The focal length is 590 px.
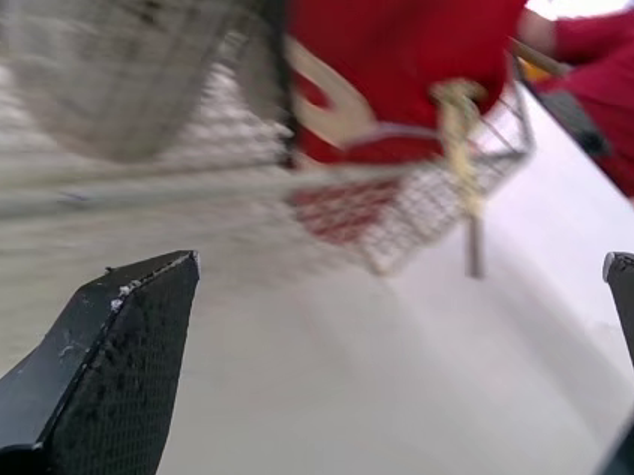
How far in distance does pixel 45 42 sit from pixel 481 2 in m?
0.135

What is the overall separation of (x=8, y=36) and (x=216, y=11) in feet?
0.228

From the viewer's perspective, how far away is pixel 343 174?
8.01 inches

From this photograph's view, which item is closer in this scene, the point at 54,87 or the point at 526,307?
the point at 54,87

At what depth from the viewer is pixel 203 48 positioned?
7.84 inches

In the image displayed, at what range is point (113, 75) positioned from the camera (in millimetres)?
198

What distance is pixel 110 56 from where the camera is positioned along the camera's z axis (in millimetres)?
192

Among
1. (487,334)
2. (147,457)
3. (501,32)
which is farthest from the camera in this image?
(487,334)

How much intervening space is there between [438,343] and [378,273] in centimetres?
5.0

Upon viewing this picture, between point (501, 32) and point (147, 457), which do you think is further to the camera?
point (501, 32)

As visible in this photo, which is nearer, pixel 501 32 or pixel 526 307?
pixel 501 32

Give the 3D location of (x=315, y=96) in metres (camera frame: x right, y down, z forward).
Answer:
(0.000, -0.042, 0.175)

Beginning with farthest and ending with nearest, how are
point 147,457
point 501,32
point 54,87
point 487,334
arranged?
point 487,334
point 54,87
point 501,32
point 147,457

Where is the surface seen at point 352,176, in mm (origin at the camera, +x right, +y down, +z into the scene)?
(13, -21, 205)

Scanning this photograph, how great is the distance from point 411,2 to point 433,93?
0.085 feet

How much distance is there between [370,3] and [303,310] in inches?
6.38

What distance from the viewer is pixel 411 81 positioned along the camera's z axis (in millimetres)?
159

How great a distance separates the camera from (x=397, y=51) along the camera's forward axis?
0.155 m

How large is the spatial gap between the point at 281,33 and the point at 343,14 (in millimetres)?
20

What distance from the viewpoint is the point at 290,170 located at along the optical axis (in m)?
0.218

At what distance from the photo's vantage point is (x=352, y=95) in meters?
0.168

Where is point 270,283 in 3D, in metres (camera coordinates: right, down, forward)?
(-0.021, 0.022, 0.279)

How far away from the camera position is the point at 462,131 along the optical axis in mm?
166
